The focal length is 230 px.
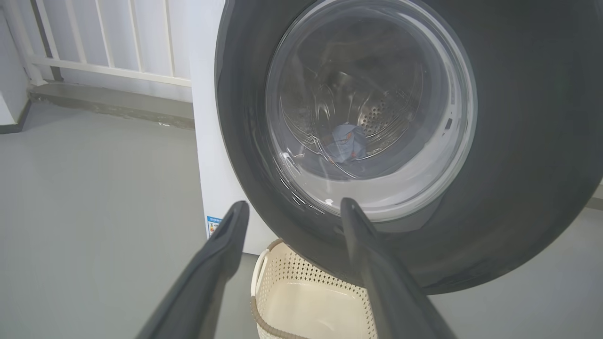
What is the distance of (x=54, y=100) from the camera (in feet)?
3.809

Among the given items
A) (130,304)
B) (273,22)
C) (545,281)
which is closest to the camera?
(273,22)

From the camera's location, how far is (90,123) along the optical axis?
1146mm

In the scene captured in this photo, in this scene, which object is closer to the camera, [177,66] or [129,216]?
[129,216]

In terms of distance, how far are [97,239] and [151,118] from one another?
0.750 m

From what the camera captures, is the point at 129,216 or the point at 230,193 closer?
the point at 230,193

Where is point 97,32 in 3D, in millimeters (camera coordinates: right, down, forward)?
(-942, -613, 1016)

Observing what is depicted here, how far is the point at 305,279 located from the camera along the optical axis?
0.589 metres

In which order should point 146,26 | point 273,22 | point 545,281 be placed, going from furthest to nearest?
point 146,26, point 545,281, point 273,22

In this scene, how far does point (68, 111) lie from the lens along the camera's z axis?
1230 millimetres

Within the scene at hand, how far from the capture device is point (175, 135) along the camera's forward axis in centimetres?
111.3

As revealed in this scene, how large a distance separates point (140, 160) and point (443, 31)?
3.524 feet

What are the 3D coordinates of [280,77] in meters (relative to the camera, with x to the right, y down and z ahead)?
(-0.034, -0.141, 0.373)

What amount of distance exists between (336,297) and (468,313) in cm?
33.2

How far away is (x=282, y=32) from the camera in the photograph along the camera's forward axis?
35.7 cm

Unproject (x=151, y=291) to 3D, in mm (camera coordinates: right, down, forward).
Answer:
(-342, 292, 516)

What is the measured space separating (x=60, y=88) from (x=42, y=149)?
47.8cm

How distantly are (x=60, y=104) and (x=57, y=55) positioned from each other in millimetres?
271

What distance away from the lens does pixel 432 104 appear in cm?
40.7

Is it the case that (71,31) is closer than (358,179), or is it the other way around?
(358,179)

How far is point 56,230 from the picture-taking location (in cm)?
61.3

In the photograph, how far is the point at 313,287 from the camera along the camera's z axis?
589 mm

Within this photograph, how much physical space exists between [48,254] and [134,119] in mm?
867
